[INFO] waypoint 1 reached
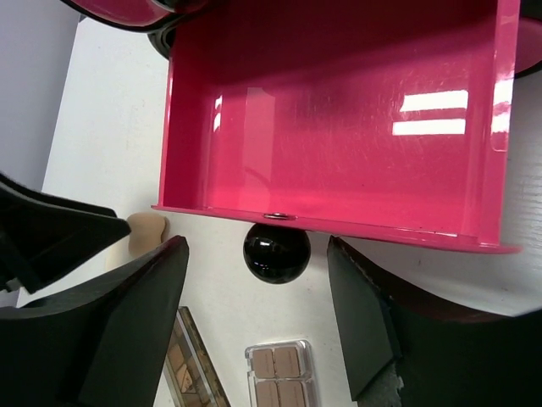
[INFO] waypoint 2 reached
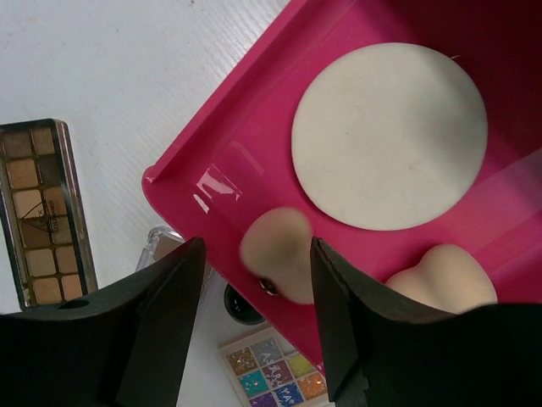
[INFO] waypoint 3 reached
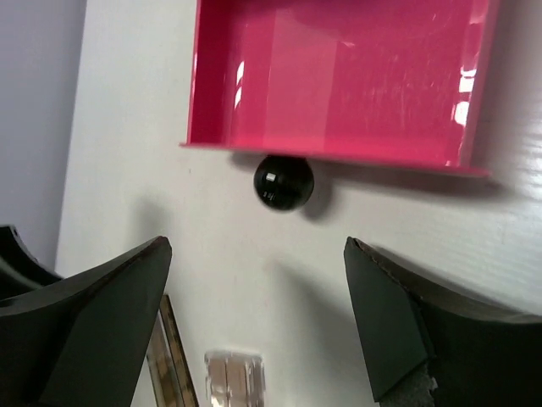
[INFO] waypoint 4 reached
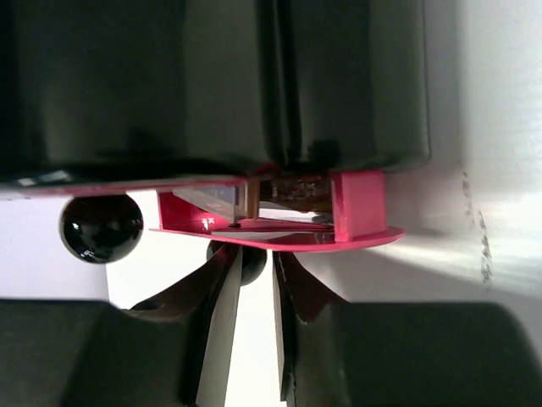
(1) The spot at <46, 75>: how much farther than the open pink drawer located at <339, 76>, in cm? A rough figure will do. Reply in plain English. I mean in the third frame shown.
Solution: Close to 54 cm.
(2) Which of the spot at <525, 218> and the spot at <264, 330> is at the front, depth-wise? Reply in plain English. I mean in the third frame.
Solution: the spot at <525, 218>
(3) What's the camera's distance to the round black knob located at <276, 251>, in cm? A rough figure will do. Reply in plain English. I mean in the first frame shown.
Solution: It's 14 cm away.
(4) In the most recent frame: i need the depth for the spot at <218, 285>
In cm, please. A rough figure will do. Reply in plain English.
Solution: It's about 10 cm away.
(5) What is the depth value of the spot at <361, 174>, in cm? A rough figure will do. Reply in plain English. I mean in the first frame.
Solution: Its depth is about 14 cm.
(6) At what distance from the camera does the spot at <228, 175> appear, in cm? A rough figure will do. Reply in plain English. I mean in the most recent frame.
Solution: The depth is 7 cm.
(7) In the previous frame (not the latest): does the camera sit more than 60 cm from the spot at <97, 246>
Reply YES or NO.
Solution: NO
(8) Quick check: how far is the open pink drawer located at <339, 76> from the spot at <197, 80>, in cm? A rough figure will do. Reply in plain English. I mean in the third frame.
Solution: Estimated: 9 cm.
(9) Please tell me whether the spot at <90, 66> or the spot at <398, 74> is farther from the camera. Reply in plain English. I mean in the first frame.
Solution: The spot at <90, 66>, by depth.
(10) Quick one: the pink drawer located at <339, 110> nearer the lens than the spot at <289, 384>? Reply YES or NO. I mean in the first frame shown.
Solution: YES
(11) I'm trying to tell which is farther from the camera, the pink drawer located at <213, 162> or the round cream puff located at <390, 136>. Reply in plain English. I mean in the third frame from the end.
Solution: That would be the pink drawer.
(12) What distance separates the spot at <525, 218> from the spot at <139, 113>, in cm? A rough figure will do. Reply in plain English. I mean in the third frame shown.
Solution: roughly 39 cm
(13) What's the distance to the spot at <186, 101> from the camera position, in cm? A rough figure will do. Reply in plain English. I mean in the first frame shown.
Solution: Estimated at 20 cm.
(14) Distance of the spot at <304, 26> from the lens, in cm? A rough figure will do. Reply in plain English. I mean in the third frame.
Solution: Approximately 19 cm.
